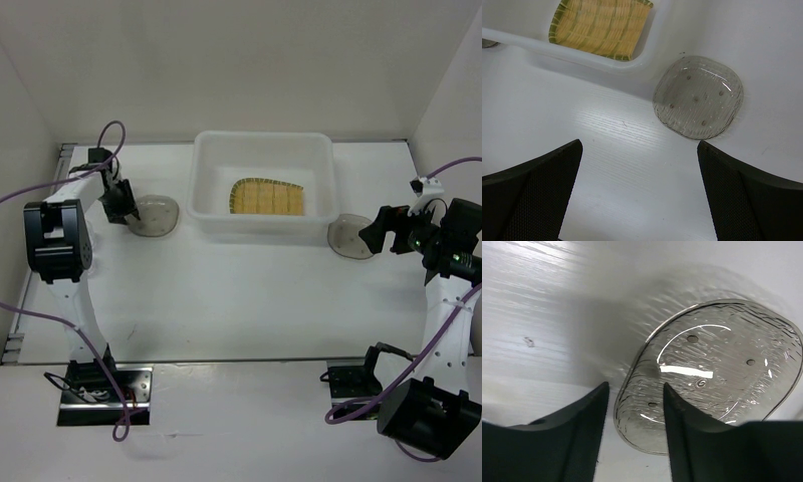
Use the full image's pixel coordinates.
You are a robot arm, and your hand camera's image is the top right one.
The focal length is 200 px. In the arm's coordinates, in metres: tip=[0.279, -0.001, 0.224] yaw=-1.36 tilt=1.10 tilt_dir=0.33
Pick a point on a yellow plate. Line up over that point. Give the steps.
Yellow plate: pixel (599, 25)
Going straight down, the gripper lands at: (672, 155)
Error right in the image ≈ -0.147 m
Error up in the image ≈ 0.277 m
Image right, in the arm's axes = (cos(yaw), sin(yaw)) = (cos(-1.36), sin(-1.36)) = (0.209, -0.978)
Image up, in the arm's axes = (-sin(yaw), cos(yaw)) = (0.978, 0.209)
Move = error right * image right + error up * image up = -0.147 * (0.209, -0.978) + 0.277 * (0.978, 0.209) = (0.240, 0.202) m
New position = tip + move = (0.279, -0.001) + (0.240, 0.202) = (0.519, 0.201) m
Distance to move = sqrt(0.240^2 + 0.202^2) = 0.314 m
Lined up to begin with (within 0.02 m)? 0.314 >= 0.02, so no
